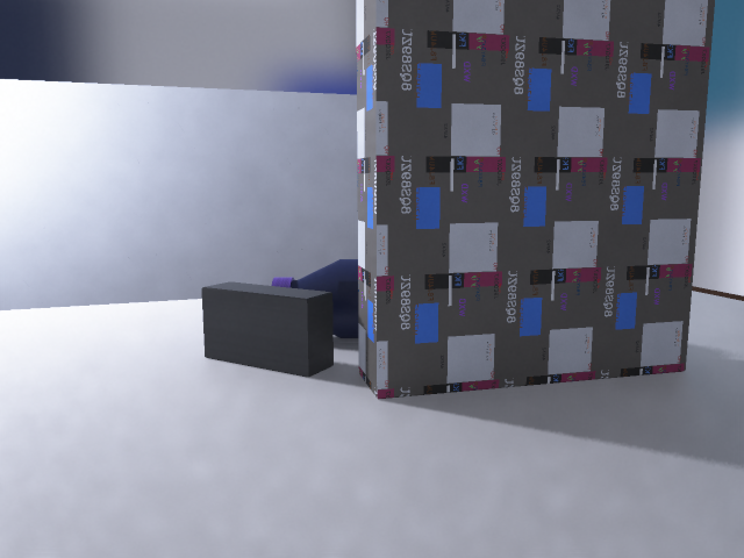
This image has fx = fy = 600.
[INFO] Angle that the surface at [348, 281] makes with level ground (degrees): 55
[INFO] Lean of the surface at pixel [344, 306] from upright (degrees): 0
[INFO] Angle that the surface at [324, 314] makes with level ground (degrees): 90
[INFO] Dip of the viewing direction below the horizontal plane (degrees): 9
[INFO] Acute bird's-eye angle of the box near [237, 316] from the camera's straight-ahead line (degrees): 60
